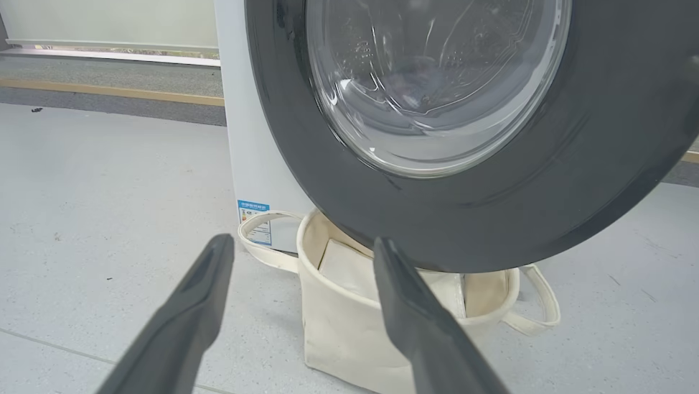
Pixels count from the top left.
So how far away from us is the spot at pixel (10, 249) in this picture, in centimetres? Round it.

71 cm

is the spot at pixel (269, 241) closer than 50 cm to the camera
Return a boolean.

false

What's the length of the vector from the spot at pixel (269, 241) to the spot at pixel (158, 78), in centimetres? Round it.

108 cm

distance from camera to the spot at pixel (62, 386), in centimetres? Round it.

49 cm

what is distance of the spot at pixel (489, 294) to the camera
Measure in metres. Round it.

0.51 m

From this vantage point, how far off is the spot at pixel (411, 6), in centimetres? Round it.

49 cm

